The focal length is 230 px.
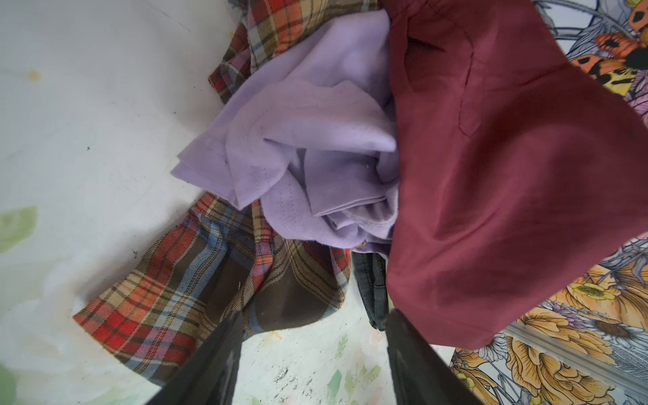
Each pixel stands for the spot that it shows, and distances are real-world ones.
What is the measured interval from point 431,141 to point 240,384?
0.273 metres

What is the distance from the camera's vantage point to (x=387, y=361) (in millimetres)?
447

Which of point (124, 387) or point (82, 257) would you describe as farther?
point (124, 387)

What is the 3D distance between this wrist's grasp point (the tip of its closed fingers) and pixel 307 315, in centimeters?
6.3

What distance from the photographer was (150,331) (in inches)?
6.12

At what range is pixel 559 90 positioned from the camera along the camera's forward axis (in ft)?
0.467

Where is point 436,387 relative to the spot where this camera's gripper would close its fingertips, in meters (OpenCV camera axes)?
(0.033, -0.003, -0.034)

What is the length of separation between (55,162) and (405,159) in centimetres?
19.6

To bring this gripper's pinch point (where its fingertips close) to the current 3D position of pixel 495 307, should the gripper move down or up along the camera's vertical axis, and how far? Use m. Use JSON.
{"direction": "down", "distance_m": 0.020}

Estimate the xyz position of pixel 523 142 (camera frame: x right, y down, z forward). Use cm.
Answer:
(12.5, -2.9, 13.6)

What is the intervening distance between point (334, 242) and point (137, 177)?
136 mm

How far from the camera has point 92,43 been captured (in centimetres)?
12.9

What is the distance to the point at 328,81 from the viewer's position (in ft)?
0.480

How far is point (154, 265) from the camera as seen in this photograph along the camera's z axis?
0.502ft

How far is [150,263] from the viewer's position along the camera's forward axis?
0.495 ft

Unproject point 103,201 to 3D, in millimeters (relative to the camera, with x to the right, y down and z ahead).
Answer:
(-133, 4, 142)

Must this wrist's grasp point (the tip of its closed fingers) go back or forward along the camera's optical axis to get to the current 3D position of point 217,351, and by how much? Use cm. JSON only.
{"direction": "back", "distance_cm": 2.5}

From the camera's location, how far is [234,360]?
0.081 m

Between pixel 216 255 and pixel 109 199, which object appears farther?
pixel 216 255

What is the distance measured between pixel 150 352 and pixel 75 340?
43 millimetres

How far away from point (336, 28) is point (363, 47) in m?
0.025

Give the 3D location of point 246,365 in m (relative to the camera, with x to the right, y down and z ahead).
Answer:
(-0.071, 0.163, 0.232)

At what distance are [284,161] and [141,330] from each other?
0.472ft

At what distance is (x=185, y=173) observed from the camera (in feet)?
0.429

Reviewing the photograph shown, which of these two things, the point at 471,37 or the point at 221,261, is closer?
the point at 471,37
